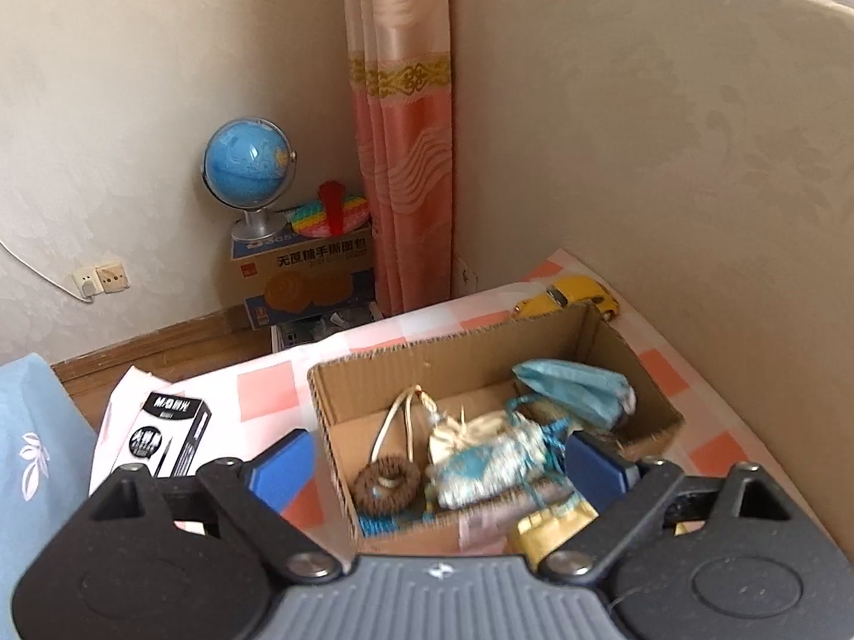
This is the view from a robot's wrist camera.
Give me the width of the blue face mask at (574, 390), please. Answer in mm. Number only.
36
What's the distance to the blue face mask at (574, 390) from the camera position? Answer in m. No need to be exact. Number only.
0.30
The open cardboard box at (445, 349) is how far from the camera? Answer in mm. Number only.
324
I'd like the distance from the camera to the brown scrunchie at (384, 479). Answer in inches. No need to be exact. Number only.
11
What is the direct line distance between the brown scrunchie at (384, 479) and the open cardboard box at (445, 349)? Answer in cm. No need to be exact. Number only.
10
